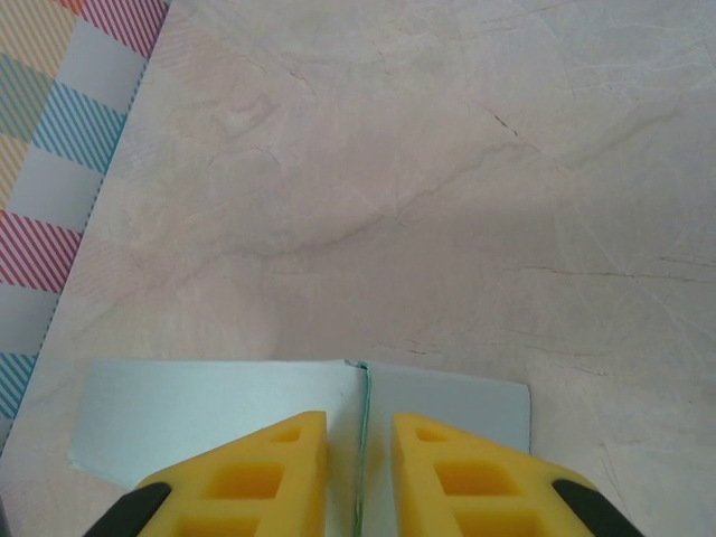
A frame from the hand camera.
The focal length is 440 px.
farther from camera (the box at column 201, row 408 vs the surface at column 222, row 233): the surface at column 222, row 233
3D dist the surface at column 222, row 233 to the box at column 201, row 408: 227 mm
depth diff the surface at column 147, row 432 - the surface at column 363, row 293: -88 mm
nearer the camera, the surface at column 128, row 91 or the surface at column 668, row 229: the surface at column 668, row 229
